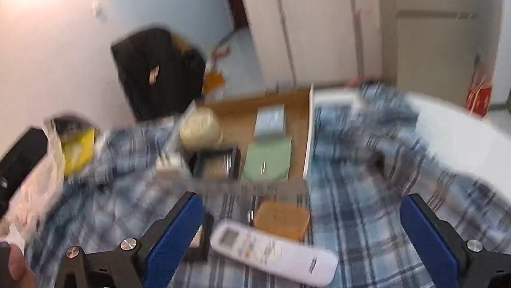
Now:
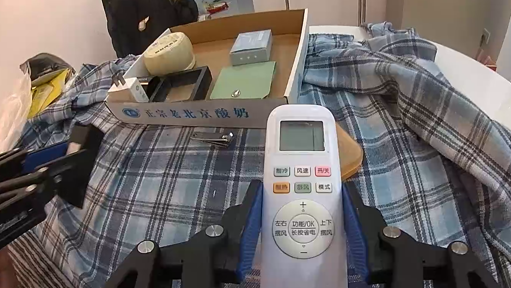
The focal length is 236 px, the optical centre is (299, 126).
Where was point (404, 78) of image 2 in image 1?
[388, 153]
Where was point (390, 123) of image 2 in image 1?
[379, 185]
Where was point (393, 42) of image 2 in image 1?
[381, 115]
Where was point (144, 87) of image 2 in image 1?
[187, 166]
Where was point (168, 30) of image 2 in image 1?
[194, 105]
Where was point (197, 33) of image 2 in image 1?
[221, 108]
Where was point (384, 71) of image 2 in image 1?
[373, 146]
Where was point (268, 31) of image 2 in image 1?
[282, 108]
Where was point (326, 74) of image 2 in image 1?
[331, 147]
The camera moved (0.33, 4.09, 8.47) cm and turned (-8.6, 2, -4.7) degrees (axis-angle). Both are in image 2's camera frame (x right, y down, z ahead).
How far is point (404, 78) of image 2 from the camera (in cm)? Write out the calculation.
Match in image 1: (388, 153)
Lens distortion: too large to triangulate
Estimated depth ≈ 18.6 cm
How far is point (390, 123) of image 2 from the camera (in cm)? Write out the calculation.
Match in image 1: (379, 185)
Lens distortion: too large to triangulate
Estimated depth ≈ 20.3 cm
